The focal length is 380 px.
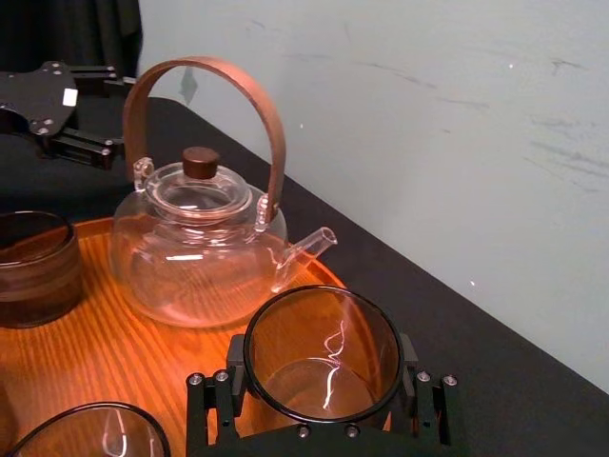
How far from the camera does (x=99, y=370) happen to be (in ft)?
0.82

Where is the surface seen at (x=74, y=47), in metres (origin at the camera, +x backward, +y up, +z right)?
(-0.801, 0.404, -0.501)

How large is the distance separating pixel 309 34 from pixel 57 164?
0.36 metres

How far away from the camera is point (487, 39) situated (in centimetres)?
31.9

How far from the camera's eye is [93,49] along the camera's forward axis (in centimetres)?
80.8

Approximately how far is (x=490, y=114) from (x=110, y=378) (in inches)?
14.48

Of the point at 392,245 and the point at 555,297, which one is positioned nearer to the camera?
the point at 555,297

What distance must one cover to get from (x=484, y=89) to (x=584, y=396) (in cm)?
27.1

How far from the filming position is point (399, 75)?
391 mm

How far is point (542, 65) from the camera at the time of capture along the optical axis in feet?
0.96

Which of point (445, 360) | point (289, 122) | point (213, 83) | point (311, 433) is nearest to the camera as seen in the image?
point (311, 433)

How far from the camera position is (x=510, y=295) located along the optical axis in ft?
1.17

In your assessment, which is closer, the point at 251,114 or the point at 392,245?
the point at 392,245

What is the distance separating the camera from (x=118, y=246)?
27.9 cm

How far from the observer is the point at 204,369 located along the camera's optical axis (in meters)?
0.26

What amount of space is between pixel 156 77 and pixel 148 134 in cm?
38.9

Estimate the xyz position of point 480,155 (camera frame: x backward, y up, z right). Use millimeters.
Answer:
(-348, 73, 162)

